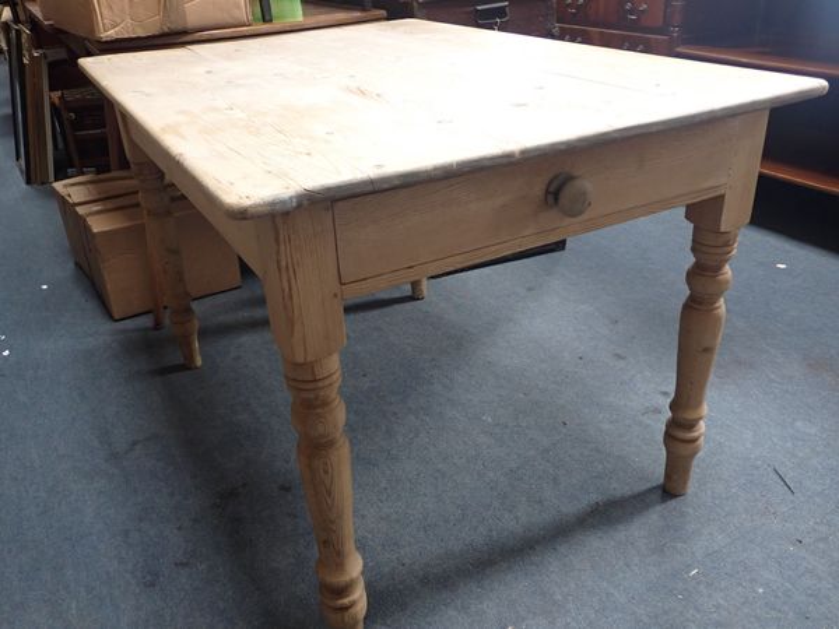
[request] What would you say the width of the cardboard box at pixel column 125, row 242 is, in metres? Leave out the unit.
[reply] 0.47
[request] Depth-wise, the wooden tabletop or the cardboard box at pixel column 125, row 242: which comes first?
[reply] wooden tabletop
